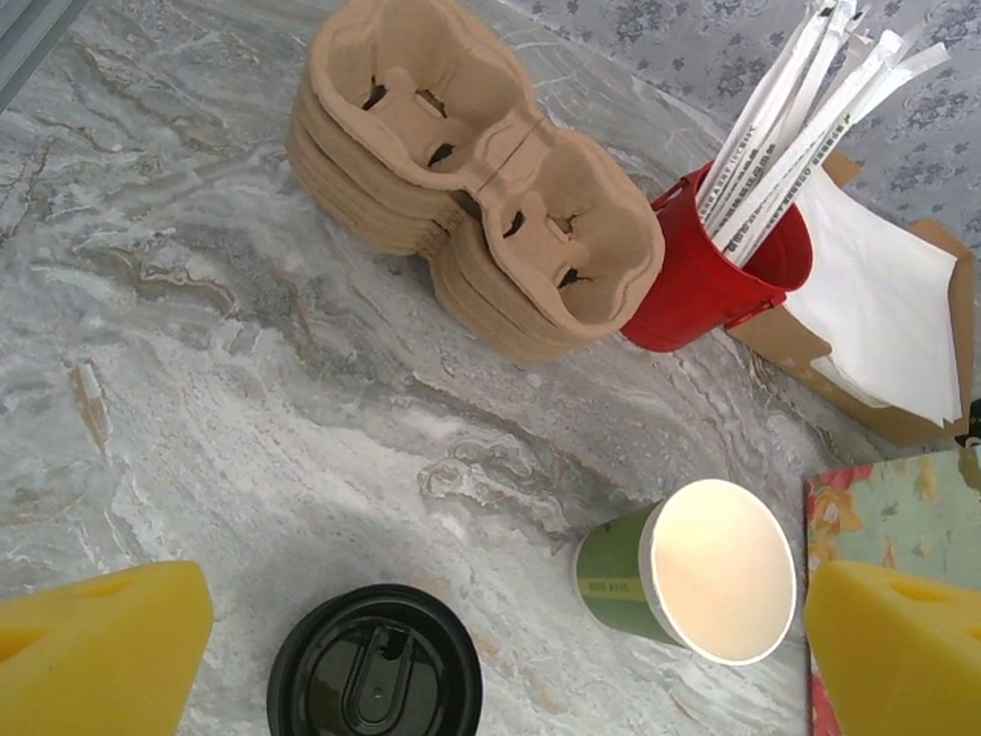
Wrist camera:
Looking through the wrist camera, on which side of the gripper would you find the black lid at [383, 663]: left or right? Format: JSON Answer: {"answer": "left"}
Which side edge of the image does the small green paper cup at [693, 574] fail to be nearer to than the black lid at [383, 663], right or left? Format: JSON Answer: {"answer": "left"}
